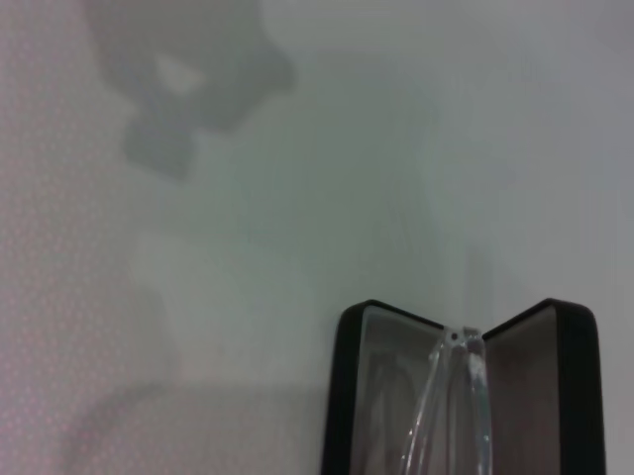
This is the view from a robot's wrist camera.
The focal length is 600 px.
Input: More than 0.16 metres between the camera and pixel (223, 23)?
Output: yes
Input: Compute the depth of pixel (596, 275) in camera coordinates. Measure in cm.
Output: Estimated at 36.1 centimetres.
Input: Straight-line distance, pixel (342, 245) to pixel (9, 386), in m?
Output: About 0.127 metres apart.
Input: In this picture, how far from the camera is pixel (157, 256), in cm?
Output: Maybe 19.2 centimetres.
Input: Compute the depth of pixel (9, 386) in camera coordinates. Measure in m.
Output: 0.159 metres.
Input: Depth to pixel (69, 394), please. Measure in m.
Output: Roughly 0.167 metres.
